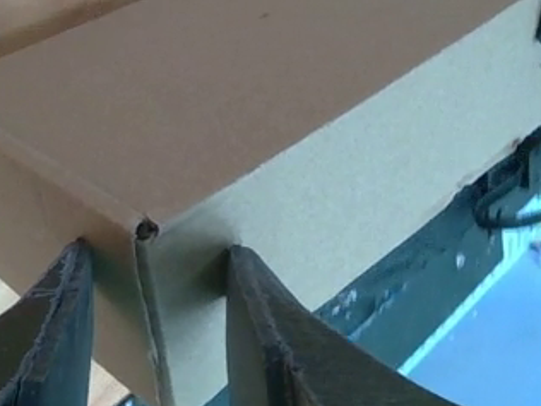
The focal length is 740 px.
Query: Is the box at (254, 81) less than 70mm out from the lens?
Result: no
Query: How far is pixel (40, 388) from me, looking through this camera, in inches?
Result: 3in
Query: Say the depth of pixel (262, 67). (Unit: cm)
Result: 18cm
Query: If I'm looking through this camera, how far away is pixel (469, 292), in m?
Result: 0.48m
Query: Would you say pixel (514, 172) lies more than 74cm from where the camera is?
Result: no
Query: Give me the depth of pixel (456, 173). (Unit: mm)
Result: 207mm
